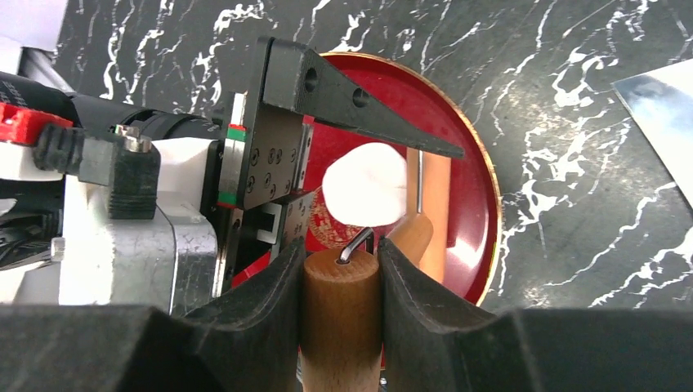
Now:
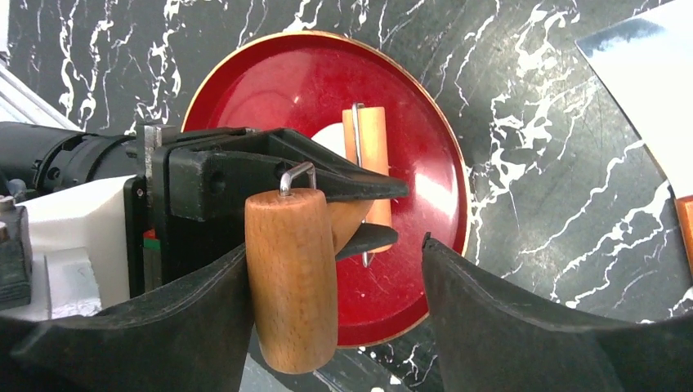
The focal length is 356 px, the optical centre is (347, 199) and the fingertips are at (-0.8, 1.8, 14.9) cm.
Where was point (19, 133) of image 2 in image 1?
[93, 102]
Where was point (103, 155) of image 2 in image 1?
[175, 127]
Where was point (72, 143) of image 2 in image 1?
[143, 115]
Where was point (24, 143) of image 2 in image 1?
[99, 110]
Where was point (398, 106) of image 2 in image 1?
[435, 131]
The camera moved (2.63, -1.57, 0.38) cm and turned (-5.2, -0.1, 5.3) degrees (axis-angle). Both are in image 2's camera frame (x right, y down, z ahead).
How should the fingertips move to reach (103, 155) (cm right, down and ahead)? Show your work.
Match in image 1: (175, 127)
Lens distortion: small
Without the rotation = (175, 127) rotated by (5.2, 0.1, -5.3) degrees = (165, 109)
Parallax in x = 165 - 103 = 62 px
Pixels from centre = 165 - 347 = -182 px
Depth = (focal length × move right - pixels from centre × move ahead) / parallax = (356 × 2.63 - (-182) × 0.38) / 62 = (936.28 - (-69.16)) / 62 = 1005.44 / 62 = 16.2 cm
Right of the camera = (x - centre x) × depth / focal length = (103 - 347) × 16.2 / 356 = -11.1 cm
Down from the camera = (y - centre y) × depth / focal length = (155 - 199) × 16.2 / 356 = -2.0 cm
Offset = (right, down, depth) - fingertips = (-11.1, -2.0, 16.2) - (-0.8, 1.8, 14.9) = (-10.3, -3.8, 1.3) cm
Between the fingers? no
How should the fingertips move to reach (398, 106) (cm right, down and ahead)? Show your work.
Match in image 1: (435, 131)
Lens distortion: small
Without the rotation = (435, 131) rotated by (5.2, 0.1, -5.3) degrees = (429, 89)
Parallax in x = 429 - 398 = 31 px
Pixels from centre = 429 - 347 = 82 px
Depth = (focal length × move right - pixels from centre × move ahead) / parallax = (356 × 2.63 - 82 × 0.38) / 31 = (936.28 - 31.16) / 31 = 905.12 / 31 = 29.2 cm
Right of the camera = (x - centre x) × depth / focal length = (398 - 347) × 29.2 / 356 = 4.2 cm
Down from the camera = (y - centre y) × depth / focal length = (106 - 199) × 29.2 / 356 = -7.6 cm
Offset = (right, down, depth) - fingertips = (4.2, -7.6, 29.2) - (-0.8, 1.8, 14.9) = (5.0, -9.4, 14.3) cm
Between the fingers? no
